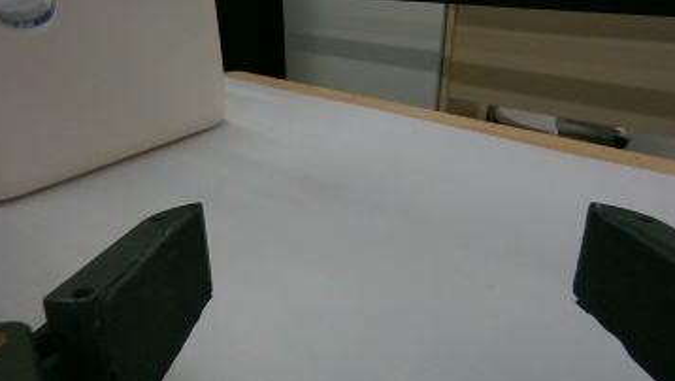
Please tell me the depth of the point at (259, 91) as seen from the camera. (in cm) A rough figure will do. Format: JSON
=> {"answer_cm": 57}
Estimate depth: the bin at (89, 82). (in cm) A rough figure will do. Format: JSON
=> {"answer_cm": 33}
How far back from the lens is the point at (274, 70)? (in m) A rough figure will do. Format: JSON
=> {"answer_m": 1.74}
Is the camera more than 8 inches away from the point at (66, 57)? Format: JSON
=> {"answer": true}
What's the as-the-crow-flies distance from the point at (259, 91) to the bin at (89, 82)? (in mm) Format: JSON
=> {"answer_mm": 264}
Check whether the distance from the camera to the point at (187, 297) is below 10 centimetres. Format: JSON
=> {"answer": true}
